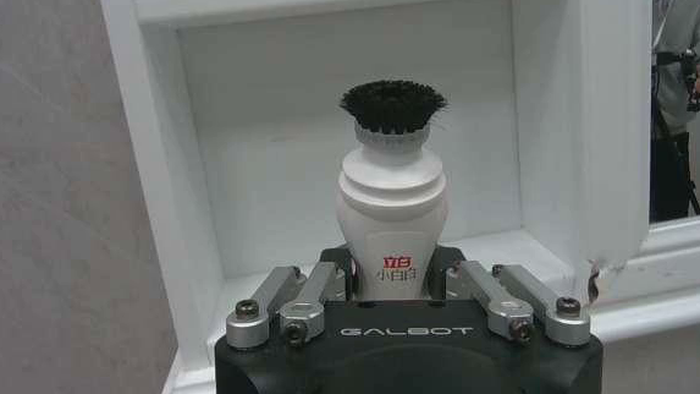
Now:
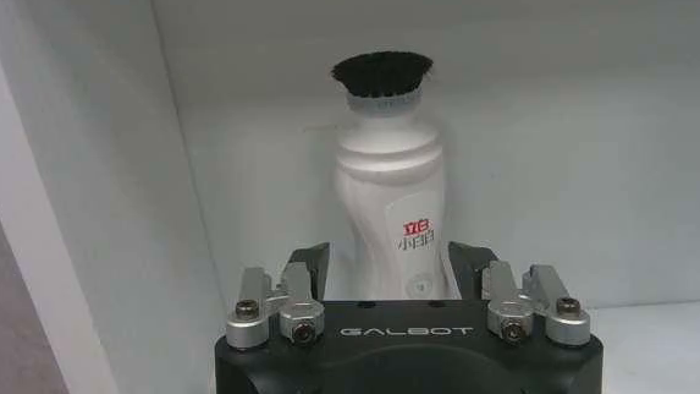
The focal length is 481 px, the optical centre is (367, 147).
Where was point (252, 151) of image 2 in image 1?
[222, 148]
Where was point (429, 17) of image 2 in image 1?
[328, 72]
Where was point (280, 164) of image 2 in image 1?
[239, 156]
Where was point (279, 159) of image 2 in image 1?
[238, 153]
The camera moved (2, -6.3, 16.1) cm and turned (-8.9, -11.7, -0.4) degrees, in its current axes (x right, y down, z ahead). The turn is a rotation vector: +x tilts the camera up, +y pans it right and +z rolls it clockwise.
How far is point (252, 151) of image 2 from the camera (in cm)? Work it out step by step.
Same point in image 1: (222, 148)
Lens distortion: small
Corrected for the turn = (222, 148) rotated by (8.9, 11.7, 0.4) degrees = (324, 73)
Shift in y = 73 - 151 = -78 px
Pixels from centre = 73 - 147 = -74 px
Depth = (focal length × move down - pixels from centre × move ahead) / shift = (481 × (-6.3) - (-74) × 16.1) / (-78) = (-3030.3 - (-1191.4)) / (-78) = -1838.9 / (-78) = 23.6 cm
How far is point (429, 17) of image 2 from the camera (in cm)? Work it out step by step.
Same point in image 1: (328, 72)
Lens distortion: small
Corrected for the turn = (328, 72) rotated by (8.9, 11.7, 0.4) degrees = (428, -8)
Shift in y = -8 - 17 = -25 px
Pixels from centre = -8 - 147 = -155 px
Depth = (focal length × move down - pixels from centre × move ahead) / shift = (481 × (-6.3) - (-155) × 16.1) / (-25) = (-3030.3 - (-2495.5)) / (-25) = -534.8 / (-25) = 21.4 cm
